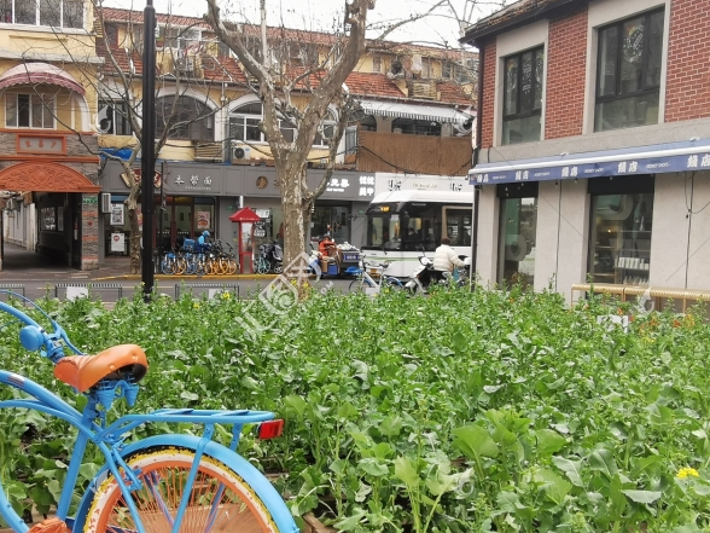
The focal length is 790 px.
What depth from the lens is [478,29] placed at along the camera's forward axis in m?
18.5

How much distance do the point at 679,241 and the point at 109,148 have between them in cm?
2209

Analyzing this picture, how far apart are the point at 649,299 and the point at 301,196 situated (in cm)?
578

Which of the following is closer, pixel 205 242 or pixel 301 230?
pixel 301 230

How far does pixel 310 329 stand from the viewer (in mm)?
6411

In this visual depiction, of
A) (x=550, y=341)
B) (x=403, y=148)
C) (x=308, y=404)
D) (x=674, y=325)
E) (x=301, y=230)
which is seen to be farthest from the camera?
(x=403, y=148)

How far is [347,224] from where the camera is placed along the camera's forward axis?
35.2m

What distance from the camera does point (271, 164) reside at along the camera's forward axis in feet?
107

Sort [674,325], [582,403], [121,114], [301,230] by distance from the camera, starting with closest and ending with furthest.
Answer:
[582,403]
[674,325]
[301,230]
[121,114]

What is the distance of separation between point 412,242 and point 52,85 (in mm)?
13686

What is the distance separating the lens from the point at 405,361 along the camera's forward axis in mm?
5754

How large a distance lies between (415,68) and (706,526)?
3589cm

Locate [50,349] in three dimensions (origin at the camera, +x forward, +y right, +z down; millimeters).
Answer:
(2474, -986, 269)

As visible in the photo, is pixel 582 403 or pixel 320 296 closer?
pixel 582 403

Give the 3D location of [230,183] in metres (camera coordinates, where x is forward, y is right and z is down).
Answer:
(31.83, -5.07, -3.37)

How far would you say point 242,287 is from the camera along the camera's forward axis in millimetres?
23829

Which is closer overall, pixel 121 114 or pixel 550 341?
pixel 550 341

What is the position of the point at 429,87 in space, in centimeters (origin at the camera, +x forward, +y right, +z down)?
(3626, 327, -799)

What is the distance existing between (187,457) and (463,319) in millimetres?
5077

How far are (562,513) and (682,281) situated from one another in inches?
472

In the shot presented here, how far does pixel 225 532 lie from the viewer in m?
2.36

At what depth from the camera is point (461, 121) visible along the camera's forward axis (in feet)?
117

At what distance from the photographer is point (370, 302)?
8.64 meters
